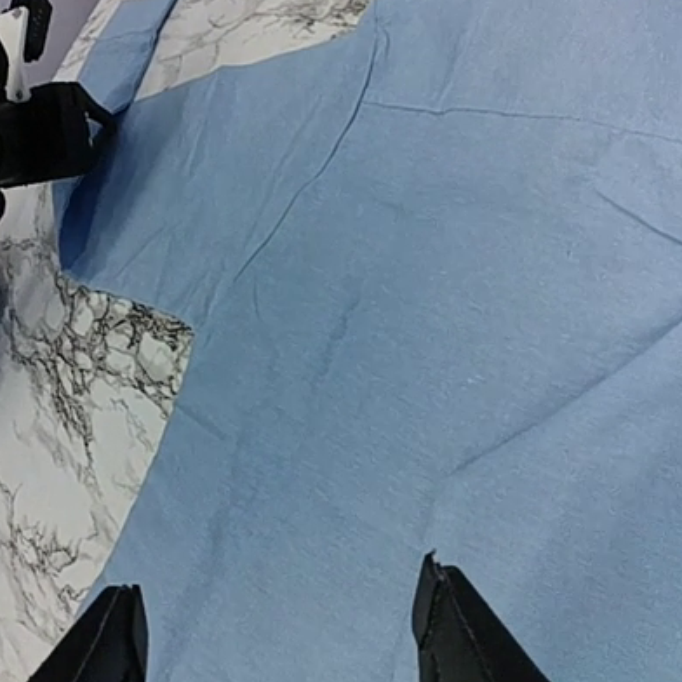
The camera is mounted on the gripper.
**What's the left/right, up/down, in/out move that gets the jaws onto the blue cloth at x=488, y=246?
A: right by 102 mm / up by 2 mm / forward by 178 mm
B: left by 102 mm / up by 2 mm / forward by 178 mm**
A

